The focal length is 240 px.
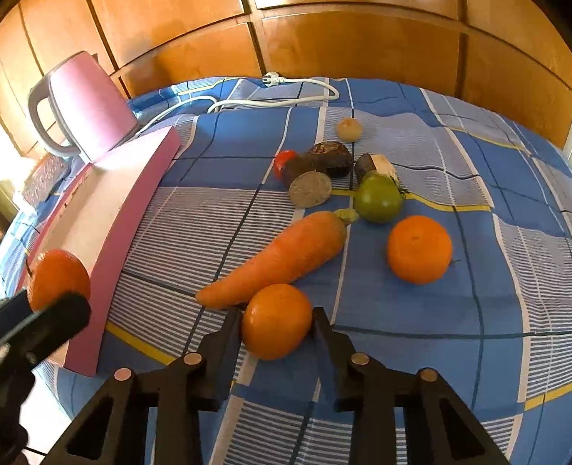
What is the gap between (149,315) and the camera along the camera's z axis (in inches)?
5.37

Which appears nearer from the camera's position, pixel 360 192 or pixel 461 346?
pixel 461 346

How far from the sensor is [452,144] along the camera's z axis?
0.21 meters

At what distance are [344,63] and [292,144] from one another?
264 mm

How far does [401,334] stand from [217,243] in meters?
0.14

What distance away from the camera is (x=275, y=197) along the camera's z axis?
194mm

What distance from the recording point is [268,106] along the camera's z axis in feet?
0.90

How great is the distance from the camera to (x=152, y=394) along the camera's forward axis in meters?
0.06

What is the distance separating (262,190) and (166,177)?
124mm

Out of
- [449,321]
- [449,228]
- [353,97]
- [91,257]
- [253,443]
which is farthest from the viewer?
[353,97]

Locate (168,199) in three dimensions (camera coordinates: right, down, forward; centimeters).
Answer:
(-11.7, -3.5, 21.6)

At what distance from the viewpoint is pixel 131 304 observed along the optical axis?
0.14 meters

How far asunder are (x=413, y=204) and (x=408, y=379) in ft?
0.46

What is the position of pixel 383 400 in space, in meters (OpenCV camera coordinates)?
(0.030, 0.049, 0.053)

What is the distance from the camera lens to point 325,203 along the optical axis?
0.18m

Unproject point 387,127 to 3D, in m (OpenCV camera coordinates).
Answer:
(0.116, -0.121, 0.234)

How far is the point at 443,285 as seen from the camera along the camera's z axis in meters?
0.12

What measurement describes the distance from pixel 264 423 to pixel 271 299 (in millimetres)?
66

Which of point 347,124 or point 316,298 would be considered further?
point 347,124

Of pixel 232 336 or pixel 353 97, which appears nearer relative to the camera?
pixel 232 336

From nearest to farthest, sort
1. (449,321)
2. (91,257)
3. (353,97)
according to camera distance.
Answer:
(449,321) → (91,257) → (353,97)

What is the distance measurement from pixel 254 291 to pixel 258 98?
0.33 metres

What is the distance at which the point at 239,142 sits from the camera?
0.26 meters
